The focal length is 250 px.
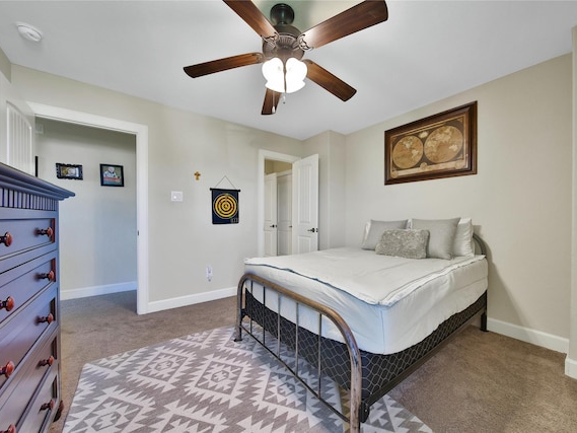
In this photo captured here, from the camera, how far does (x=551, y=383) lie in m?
1.53

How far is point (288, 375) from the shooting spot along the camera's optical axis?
168 centimetres

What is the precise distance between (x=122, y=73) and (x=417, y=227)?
10.8ft

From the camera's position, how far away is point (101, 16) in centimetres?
176

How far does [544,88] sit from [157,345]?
157 inches

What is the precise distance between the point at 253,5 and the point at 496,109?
2422mm

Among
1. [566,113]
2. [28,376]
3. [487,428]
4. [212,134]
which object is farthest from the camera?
[212,134]

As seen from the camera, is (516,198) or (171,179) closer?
(516,198)

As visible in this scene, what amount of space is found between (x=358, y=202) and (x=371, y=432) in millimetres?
2840

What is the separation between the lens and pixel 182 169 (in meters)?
3.15

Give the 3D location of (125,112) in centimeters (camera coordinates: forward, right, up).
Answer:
(281, -177, 114)

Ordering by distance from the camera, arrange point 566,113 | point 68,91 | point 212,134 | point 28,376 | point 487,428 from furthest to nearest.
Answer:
point 212,134
point 68,91
point 566,113
point 487,428
point 28,376

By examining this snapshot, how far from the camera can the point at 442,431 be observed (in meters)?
1.21

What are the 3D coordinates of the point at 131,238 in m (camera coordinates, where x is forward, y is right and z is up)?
(3.86, -2.35, -0.34)

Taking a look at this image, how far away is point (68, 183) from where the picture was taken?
344cm

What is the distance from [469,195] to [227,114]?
117 inches

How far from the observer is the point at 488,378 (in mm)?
1595

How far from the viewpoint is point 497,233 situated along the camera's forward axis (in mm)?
2251

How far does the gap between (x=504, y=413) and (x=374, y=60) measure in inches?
102

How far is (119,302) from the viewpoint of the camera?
3.27m

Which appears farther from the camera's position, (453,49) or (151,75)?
(151,75)

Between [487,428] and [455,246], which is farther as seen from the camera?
[455,246]

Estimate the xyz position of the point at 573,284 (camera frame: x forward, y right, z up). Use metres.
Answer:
(1.60, 2.00, -0.48)
